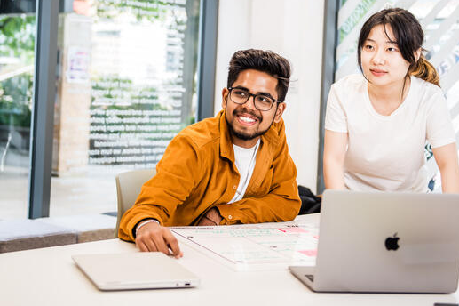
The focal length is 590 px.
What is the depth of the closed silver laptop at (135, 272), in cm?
133.2
